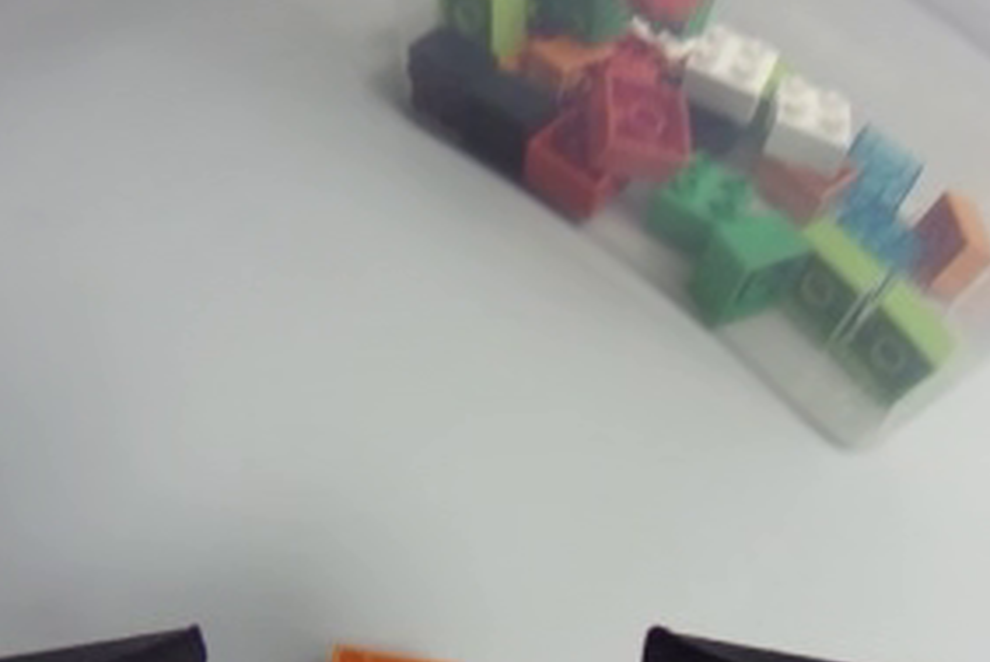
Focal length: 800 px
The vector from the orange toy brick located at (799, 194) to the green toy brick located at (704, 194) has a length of 3.4 cm.
